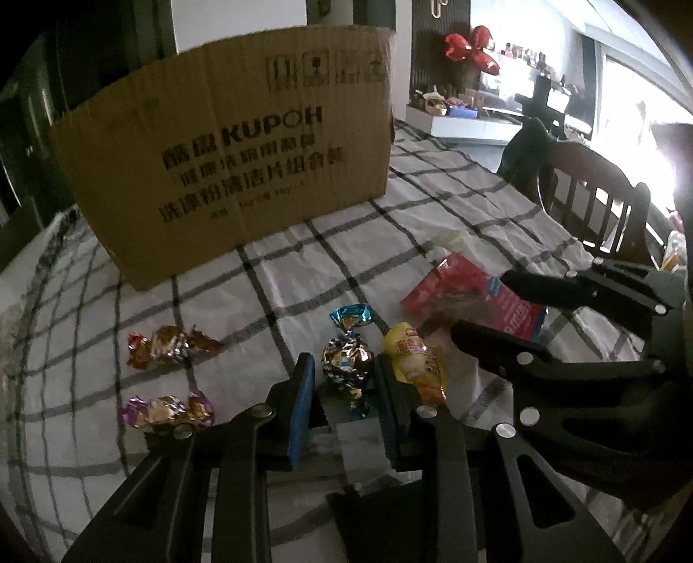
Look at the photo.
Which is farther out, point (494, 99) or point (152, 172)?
Point (494, 99)
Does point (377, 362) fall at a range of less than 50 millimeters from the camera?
No
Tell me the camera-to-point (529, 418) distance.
62 millimeters
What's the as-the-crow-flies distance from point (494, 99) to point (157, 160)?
3221 millimeters
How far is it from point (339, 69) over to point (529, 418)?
198 millimeters
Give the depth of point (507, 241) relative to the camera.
188 millimeters
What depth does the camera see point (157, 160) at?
111 millimeters
